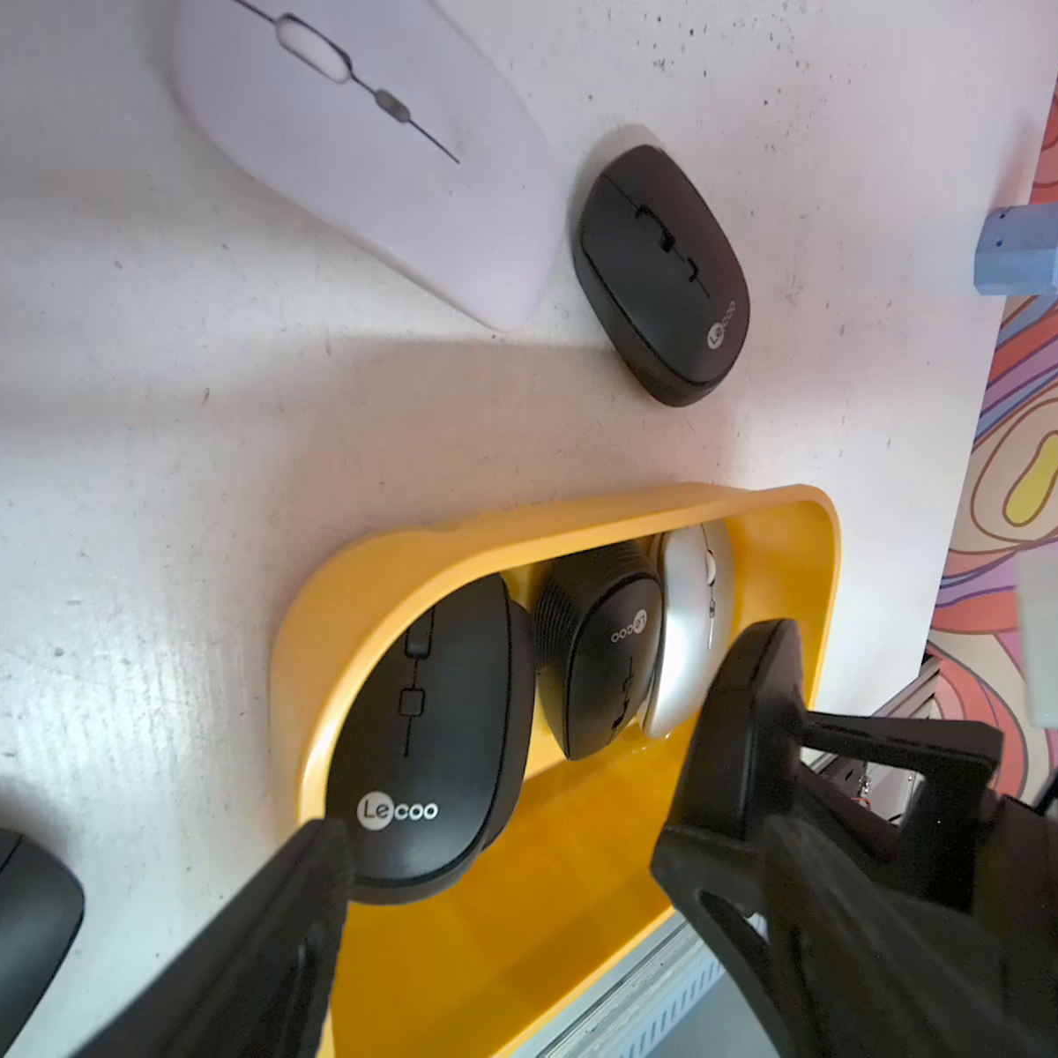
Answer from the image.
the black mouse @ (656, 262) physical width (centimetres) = 6
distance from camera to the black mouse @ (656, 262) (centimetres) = 21
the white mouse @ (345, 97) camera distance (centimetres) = 14
